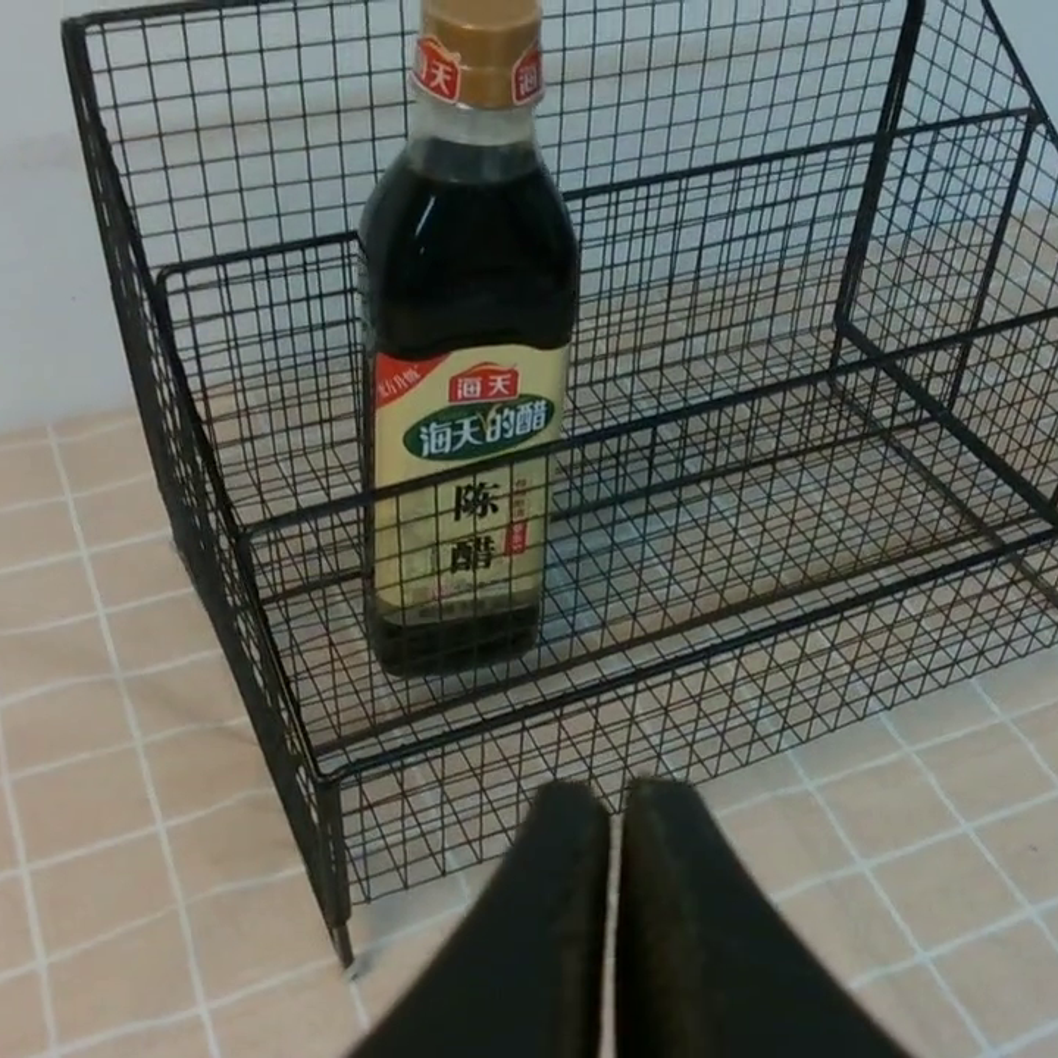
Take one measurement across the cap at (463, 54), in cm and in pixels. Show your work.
Real size ≈ 3.3 cm
Opposite edges: (416, 54), (540, 54)
Size in the image = 540 − 416 = 124 px
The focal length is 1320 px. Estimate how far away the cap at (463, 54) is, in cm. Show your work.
Distance from the camera = focal length × real size / size in the image = 1320 × 3.3 / 124 = 35.1 cm
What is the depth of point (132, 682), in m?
0.55
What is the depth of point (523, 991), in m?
0.08
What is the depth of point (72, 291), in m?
0.62
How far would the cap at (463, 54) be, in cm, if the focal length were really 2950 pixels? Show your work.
Distance from the camera = focal length × real size / size in the image = 2950 × 3.3 / 124 = 78.5 cm
